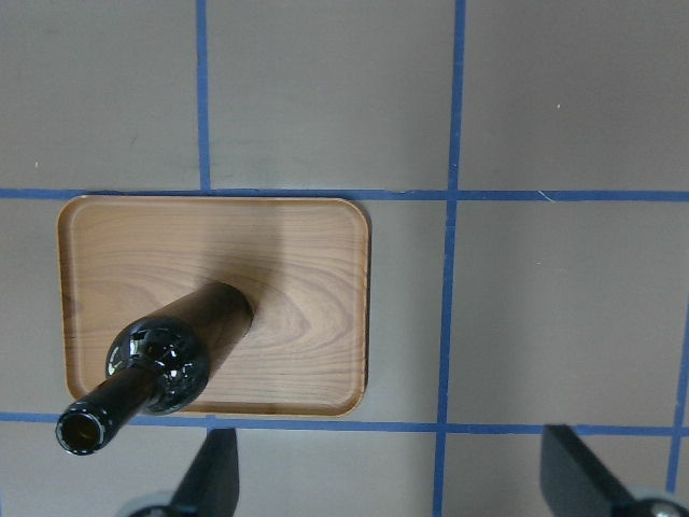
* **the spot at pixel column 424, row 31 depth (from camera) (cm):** 46.8
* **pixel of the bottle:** column 173, row 361
